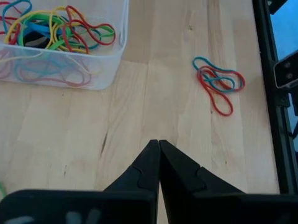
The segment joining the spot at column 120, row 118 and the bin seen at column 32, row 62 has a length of 11.5 cm.
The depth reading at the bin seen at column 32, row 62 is 19.3 cm.
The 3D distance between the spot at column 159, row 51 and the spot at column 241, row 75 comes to 13.1 cm.
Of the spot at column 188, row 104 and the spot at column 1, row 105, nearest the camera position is the spot at column 1, row 105.
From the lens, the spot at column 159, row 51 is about 30.2 cm away.
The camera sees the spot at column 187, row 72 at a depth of 30.1 cm.
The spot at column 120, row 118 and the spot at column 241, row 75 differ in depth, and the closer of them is the spot at column 120, row 118.
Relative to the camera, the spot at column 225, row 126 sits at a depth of 28.2 cm.
